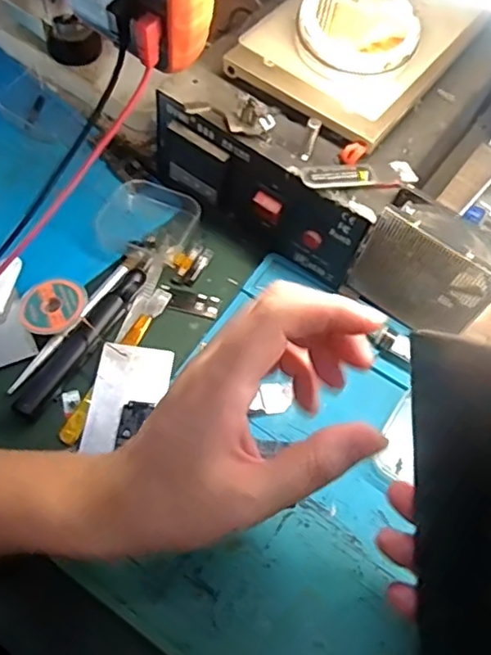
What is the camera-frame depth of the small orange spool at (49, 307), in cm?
39.4
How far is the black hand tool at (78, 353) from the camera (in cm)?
38.7
